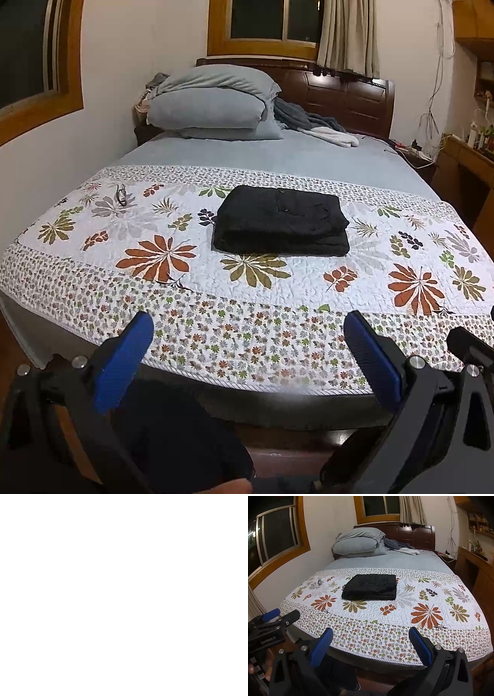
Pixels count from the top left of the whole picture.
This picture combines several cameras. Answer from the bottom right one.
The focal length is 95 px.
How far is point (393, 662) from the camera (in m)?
0.28
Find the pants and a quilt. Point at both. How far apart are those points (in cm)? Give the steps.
Pants: at (371, 586), depth ≈ 53.4 cm
Quilt: at (424, 595), depth ≈ 49.7 cm
Difference across the image ≈ 32.5 cm
Depth difference = 53.4 − 49.7 = 3.7 cm
Straight-line distance = √(difference across the image² + depth difference²) = √(32.5² + 3.7²) = 32.7 cm
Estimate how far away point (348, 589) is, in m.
0.54
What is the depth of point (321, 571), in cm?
106.3
